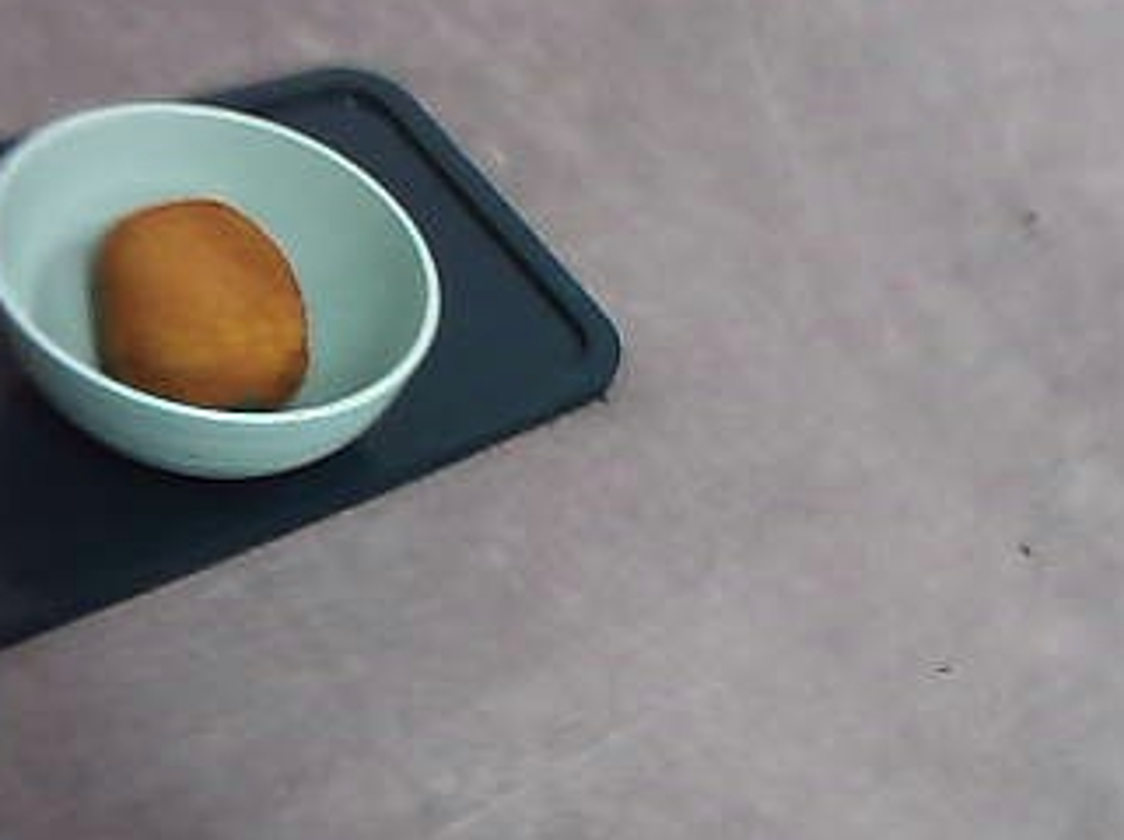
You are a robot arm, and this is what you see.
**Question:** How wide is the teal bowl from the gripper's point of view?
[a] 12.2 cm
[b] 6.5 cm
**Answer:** [a]

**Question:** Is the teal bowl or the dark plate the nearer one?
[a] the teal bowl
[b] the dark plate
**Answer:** [a]

